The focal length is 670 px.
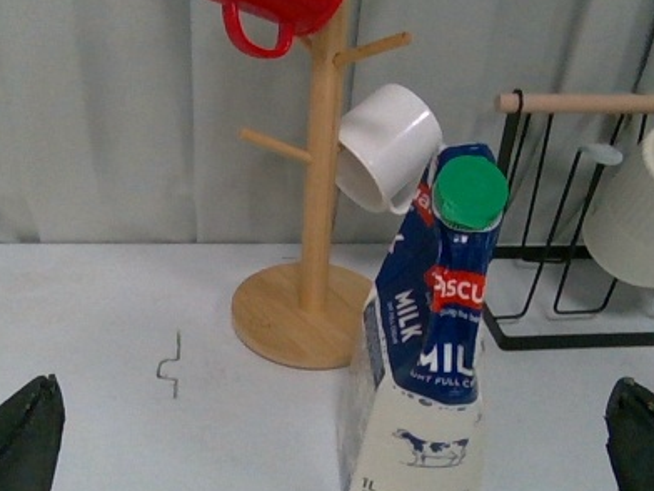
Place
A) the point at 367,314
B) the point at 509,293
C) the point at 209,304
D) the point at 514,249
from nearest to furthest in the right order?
1. the point at 367,314
2. the point at 209,304
3. the point at 509,293
4. the point at 514,249

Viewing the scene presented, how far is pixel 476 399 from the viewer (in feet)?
1.027

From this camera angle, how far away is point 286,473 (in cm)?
40.1

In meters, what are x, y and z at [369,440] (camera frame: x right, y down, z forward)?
(0.021, 0.099, 0.343)

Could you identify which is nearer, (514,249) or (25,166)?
(25,166)

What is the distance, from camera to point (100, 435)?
413mm

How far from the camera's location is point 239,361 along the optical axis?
0.483 meters

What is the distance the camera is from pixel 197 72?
1.611 ft

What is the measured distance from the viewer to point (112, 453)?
401mm

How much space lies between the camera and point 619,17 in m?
0.520

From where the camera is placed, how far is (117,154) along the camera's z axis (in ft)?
1.755

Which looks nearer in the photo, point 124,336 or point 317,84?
point 317,84

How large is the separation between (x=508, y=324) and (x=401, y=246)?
220 mm

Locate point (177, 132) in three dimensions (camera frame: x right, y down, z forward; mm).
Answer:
(-121, -91, 531)

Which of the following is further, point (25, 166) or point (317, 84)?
point (25, 166)

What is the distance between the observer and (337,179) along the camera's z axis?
0.506 m

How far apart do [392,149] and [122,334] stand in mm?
244

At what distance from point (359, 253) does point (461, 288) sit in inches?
13.20

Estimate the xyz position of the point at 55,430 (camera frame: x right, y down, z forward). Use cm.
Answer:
(-4.0, 2.7, 9.5)

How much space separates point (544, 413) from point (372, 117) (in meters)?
0.231

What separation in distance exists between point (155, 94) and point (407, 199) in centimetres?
20.9

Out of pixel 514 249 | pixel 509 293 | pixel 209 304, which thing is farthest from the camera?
pixel 514 249

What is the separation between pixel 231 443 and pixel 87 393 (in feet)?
0.357
